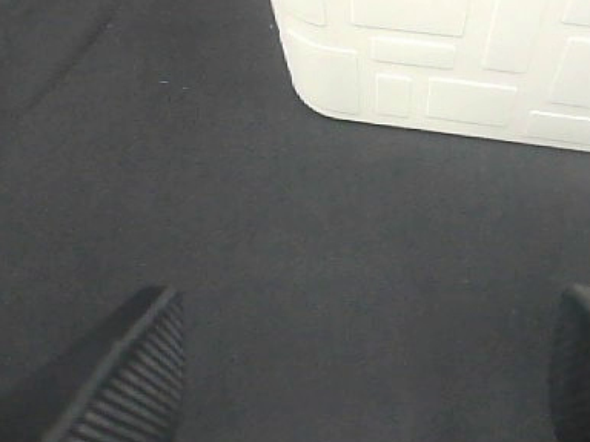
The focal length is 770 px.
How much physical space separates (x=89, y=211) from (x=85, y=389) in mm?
297

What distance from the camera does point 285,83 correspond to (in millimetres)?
404

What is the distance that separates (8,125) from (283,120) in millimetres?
140

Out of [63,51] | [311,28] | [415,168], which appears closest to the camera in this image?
[311,28]

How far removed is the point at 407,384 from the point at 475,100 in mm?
129

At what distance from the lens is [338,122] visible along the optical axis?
39.0 cm

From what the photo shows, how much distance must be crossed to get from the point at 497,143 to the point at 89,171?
0.662 feet

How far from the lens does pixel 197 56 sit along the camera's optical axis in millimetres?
418

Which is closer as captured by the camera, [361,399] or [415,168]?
[361,399]

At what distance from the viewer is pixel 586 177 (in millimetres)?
362

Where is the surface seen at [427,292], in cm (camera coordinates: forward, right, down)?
(34.3, 5.9, 3.2)

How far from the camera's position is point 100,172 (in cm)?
38.8

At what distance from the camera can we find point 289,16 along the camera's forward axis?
32.5 cm

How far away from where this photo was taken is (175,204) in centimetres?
37.6

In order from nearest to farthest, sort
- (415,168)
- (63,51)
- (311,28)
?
1. (311,28)
2. (415,168)
3. (63,51)

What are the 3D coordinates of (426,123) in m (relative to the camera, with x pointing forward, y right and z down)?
(0.372, 0.065, -0.048)

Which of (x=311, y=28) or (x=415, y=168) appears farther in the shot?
(x=415, y=168)

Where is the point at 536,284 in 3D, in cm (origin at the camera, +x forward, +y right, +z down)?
(34.0, 10.8, 2.9)

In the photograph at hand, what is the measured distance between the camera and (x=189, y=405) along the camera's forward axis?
1.082 ft

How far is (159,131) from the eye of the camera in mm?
397

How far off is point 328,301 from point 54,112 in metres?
0.177

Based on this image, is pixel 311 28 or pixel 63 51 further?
pixel 63 51

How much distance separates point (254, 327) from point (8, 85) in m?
0.193
